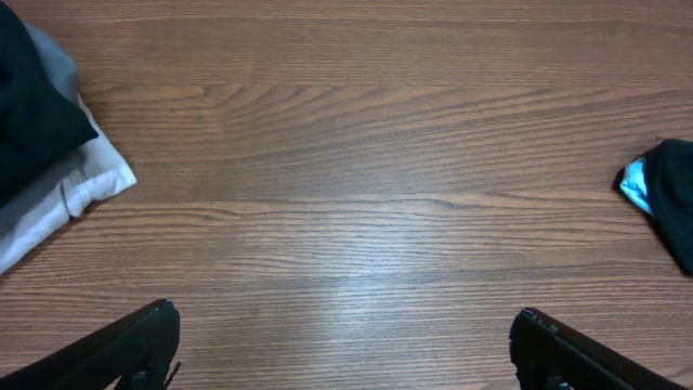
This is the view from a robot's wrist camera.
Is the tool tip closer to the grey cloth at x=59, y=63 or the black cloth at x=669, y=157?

grey cloth

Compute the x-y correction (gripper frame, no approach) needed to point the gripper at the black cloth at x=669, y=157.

31.0 cm to the right, 4.2 cm down

